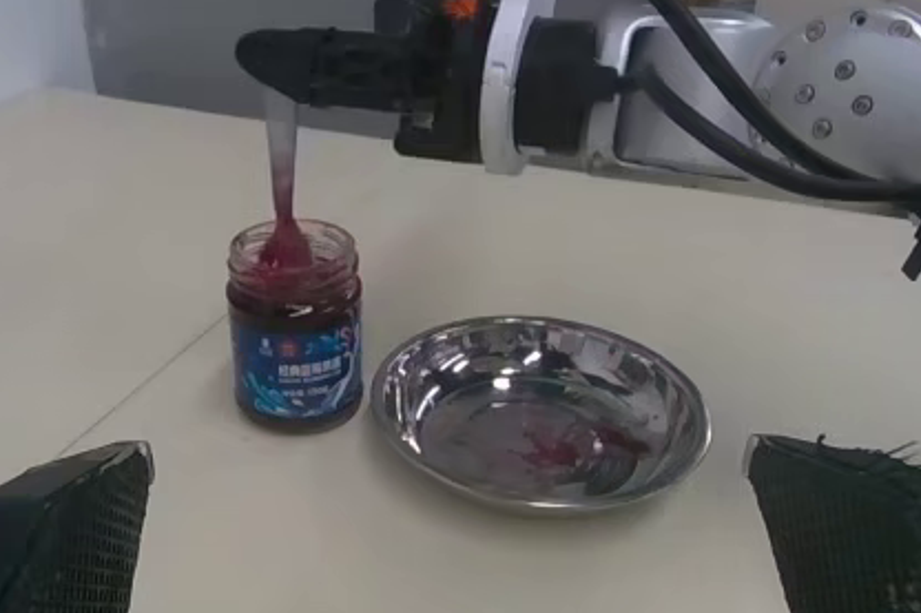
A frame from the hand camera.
[request] How far off is the jam at (295,310) from whoever took this picture? Tell me briefly.
[reply] From where the picture was taken, the jam at (295,310) is about 34.4cm away.
[request] Teleop here, how wide is the jam at (295,310) so I can set the jaws? Tell me briefly.
[reply] For the jam at (295,310), the width is 5.2cm.
